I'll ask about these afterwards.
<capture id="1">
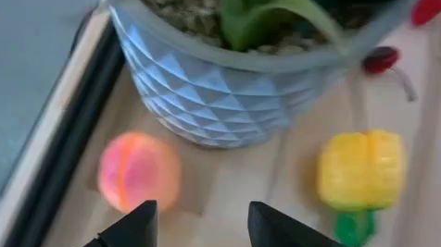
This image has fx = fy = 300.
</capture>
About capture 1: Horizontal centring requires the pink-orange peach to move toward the right.
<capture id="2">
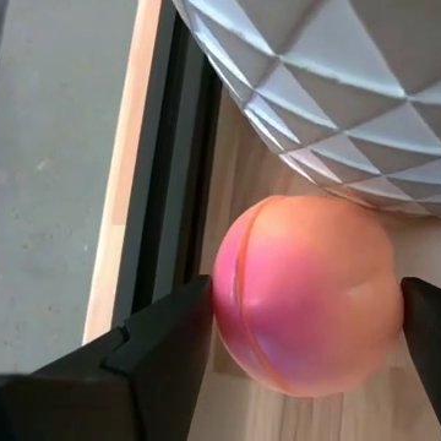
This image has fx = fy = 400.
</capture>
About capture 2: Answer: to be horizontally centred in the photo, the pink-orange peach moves left.
